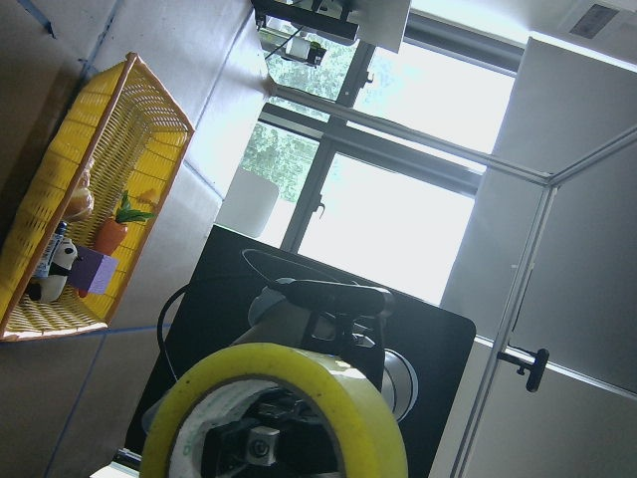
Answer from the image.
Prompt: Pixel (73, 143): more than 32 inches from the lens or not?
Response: Nope

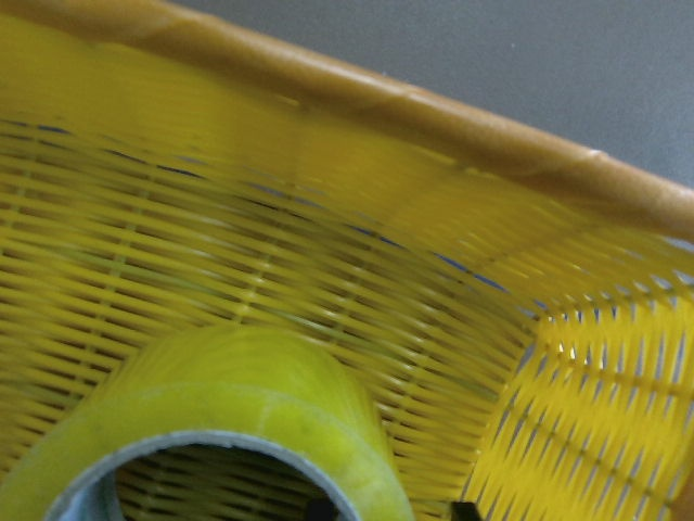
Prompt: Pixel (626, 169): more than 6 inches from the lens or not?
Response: Nope

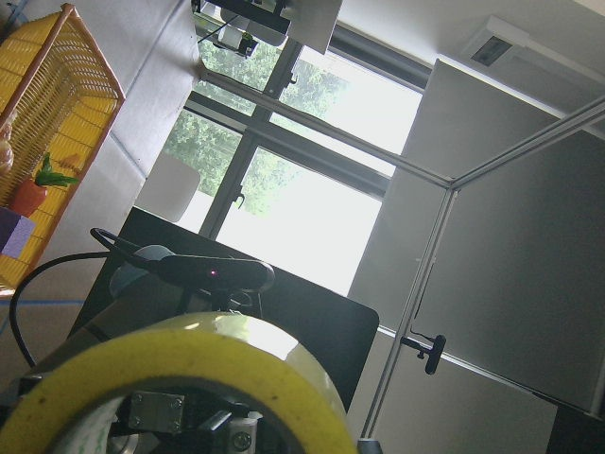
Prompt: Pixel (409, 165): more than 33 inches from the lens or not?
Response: Yep

